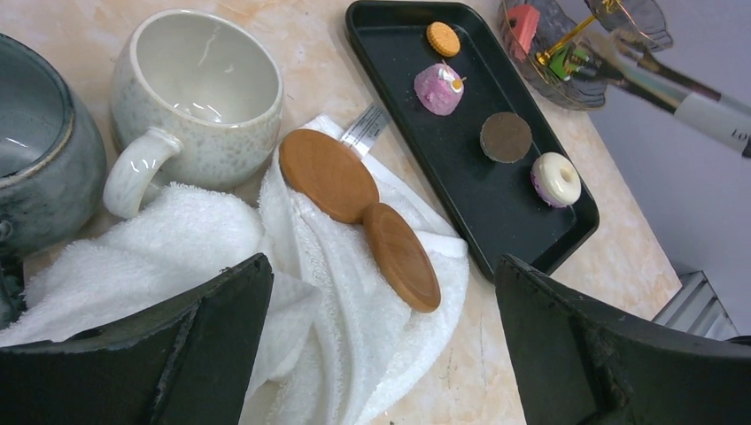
From the fingertips, how far forward (along the gripper axis) is the towel at [336, 301]? Tell me briefly.
It's 0.011 m.
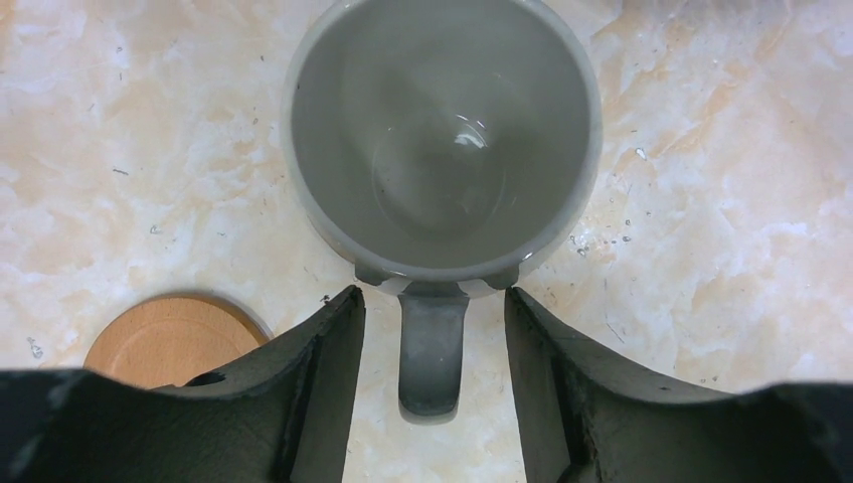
From the fingertips, how far forward (along the gripper axis) is the wooden coaster at [172, 337]? Tell me briefly.
It's 0.011 m.
